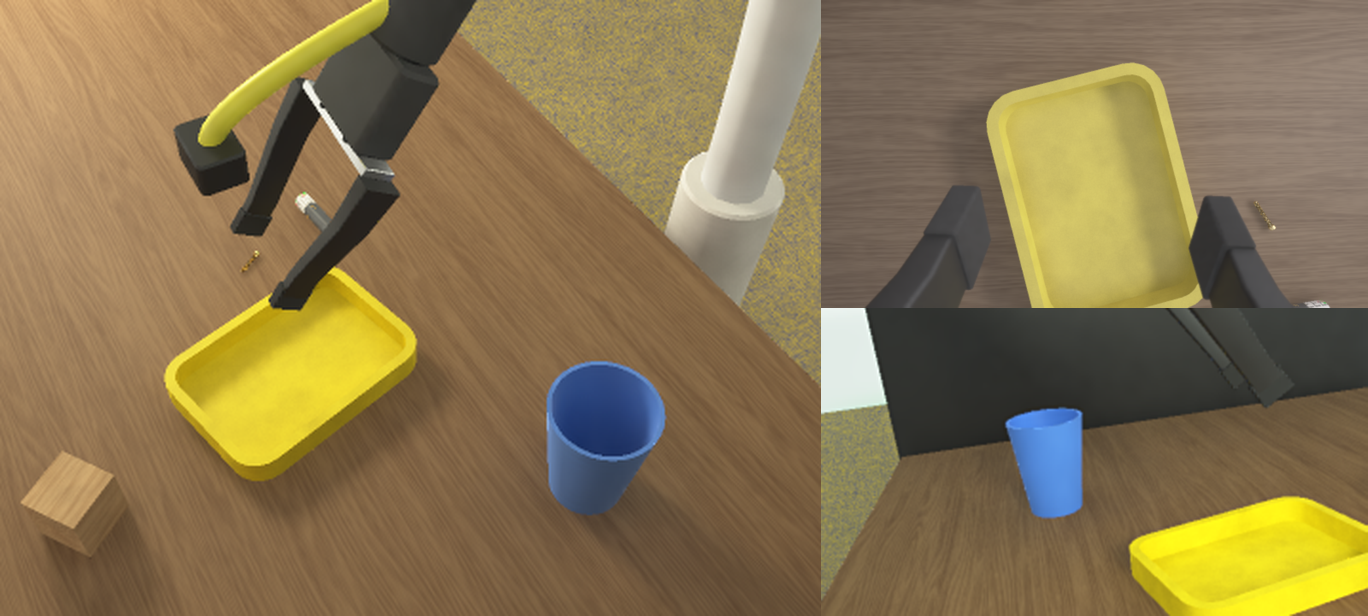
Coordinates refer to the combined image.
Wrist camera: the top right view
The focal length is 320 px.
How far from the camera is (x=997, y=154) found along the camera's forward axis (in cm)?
21.1

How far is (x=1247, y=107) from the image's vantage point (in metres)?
0.238

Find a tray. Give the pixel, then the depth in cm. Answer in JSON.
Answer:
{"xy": [1096, 191], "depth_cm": 23.2}

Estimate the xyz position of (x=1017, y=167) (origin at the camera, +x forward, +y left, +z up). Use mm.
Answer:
(230, 56, -10)

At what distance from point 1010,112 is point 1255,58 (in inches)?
7.36

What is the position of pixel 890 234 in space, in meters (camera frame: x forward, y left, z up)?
(0.231, 0.149, -0.058)

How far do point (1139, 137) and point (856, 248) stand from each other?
0.222m

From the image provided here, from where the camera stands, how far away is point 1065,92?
22.1cm

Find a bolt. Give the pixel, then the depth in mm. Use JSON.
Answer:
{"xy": [1264, 216], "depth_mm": 234}

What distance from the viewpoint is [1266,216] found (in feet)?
0.767

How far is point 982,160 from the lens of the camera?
9.17 inches

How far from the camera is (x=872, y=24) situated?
232 mm

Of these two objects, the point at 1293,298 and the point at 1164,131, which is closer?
the point at 1164,131

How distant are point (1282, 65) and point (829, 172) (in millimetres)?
346

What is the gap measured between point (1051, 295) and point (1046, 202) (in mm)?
67

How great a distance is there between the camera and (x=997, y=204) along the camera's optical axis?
0.233 metres

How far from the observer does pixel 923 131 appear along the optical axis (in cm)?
23.2
